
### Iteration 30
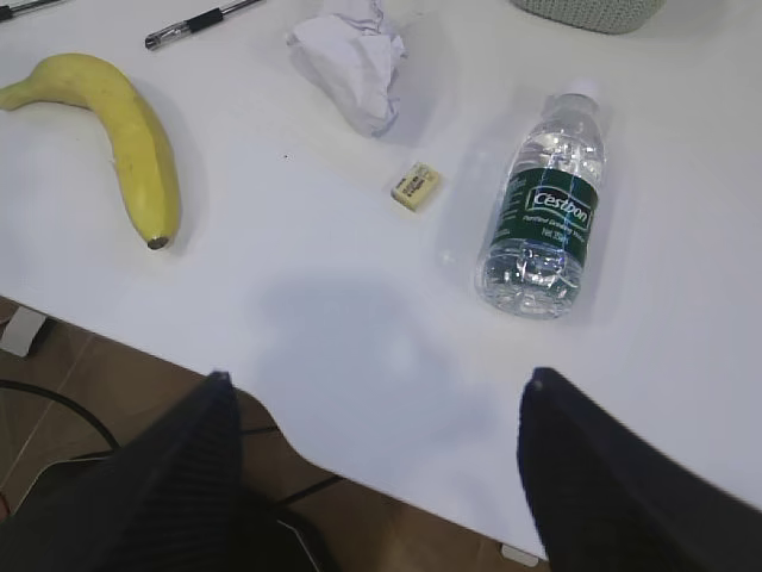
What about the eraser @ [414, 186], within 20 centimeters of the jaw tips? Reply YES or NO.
NO

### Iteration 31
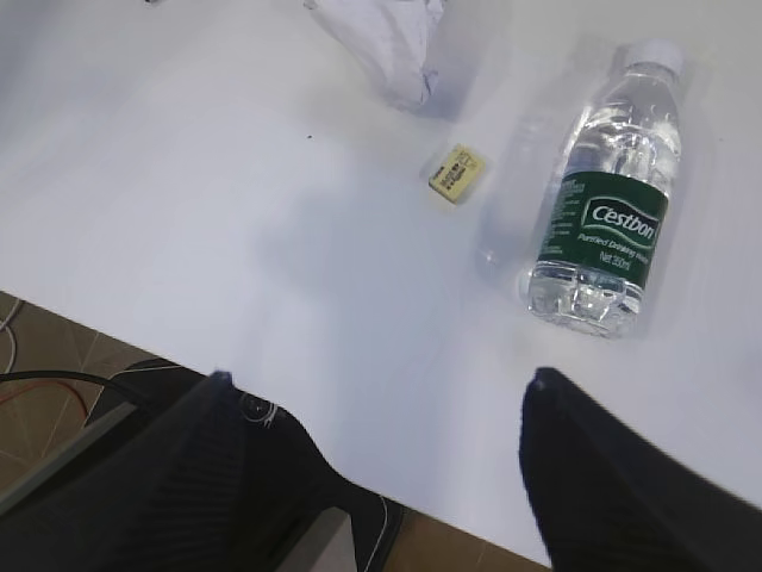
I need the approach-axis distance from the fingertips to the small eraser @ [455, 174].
26.1 centimeters
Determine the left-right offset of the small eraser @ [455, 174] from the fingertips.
5.4 centimeters to the right
